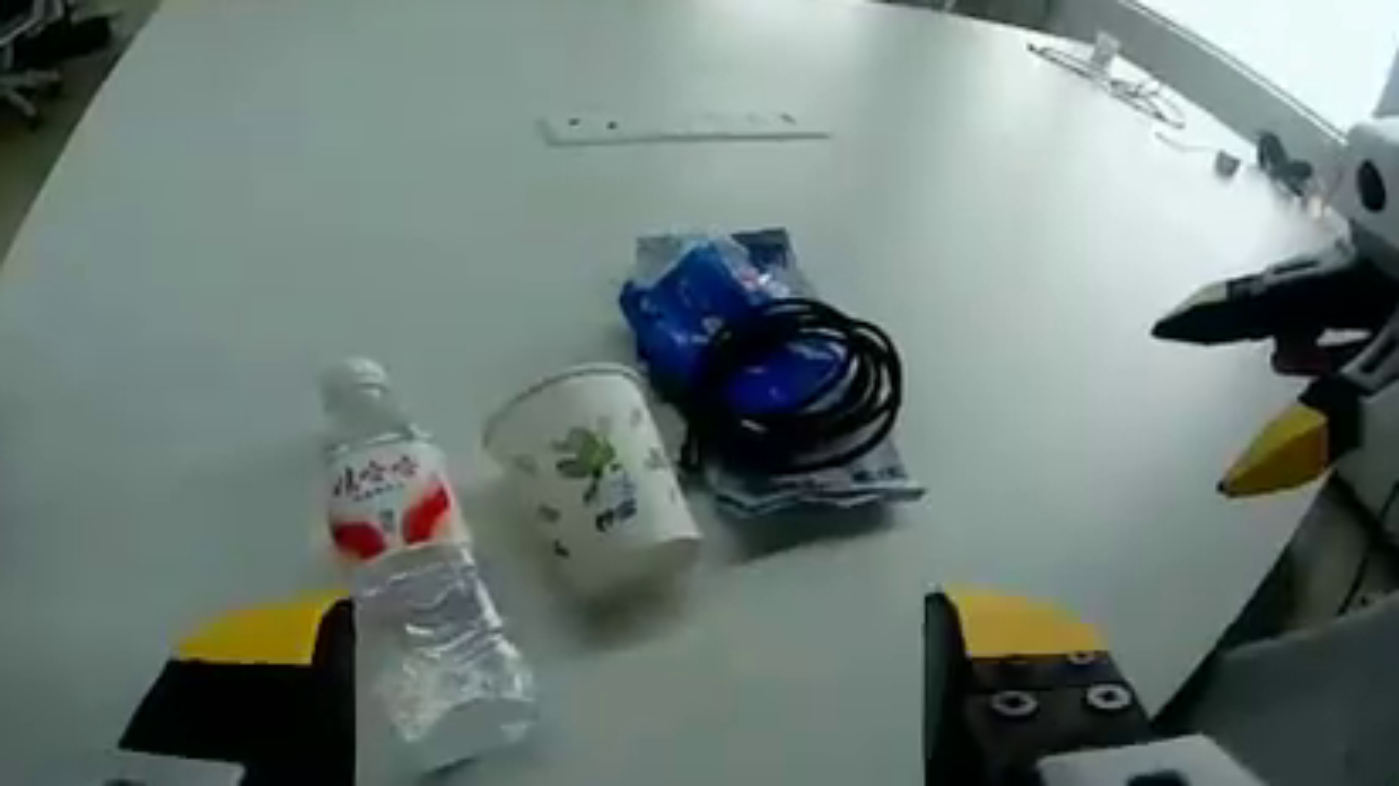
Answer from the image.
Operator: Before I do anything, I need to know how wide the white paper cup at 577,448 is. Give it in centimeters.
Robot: 5.8cm
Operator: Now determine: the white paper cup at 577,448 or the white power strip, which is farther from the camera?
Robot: The white power strip
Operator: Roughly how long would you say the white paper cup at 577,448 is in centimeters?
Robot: 8.9cm
